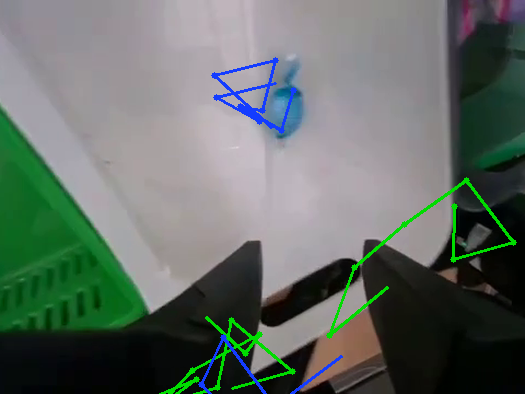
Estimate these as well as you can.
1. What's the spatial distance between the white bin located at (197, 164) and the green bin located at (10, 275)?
~10.4 centimeters
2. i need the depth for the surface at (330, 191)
~20.4 centimeters
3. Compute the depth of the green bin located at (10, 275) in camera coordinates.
~17.8 centimeters
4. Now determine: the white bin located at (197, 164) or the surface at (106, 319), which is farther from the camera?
the white bin located at (197, 164)
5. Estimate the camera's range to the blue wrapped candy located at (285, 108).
~17.5 centimeters
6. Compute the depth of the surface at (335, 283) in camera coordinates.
~18.4 centimeters
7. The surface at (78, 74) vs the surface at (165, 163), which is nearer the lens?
the surface at (78, 74)
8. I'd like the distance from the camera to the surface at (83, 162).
~14.9 centimeters
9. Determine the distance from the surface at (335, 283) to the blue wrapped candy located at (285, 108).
~9.3 centimeters
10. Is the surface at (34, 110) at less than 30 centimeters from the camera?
yes
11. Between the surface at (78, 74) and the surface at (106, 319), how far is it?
~10.2 centimeters
